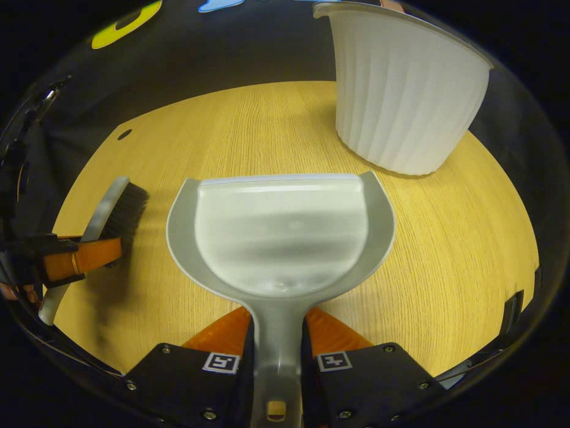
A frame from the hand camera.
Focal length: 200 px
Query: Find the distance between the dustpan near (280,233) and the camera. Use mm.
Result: 169 millimetres
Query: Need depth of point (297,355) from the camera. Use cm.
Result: 8.2 centimetres
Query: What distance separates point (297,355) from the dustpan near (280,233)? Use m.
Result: 0.112 metres
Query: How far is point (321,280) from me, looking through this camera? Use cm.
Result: 14.8 centimetres
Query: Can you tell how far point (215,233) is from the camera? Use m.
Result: 0.168 metres
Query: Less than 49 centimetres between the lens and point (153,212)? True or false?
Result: true
